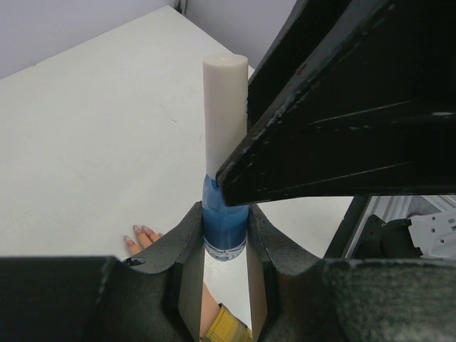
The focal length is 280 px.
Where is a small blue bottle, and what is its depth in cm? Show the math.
Position in the image: (224, 222)
Endpoints: (203, 218), (247, 218)
Size in the image = 247 − 203 = 44 px
True size ≈ 1.9 cm
Distance from the camera = focal length × true size / size in the image = 280 × 1.9 / 44 = 12.1 cm
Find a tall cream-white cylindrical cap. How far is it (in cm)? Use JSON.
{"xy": [225, 70], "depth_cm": 8.3}
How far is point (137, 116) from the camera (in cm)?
57.5
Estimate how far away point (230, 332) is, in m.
0.393
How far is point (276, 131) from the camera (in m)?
0.081
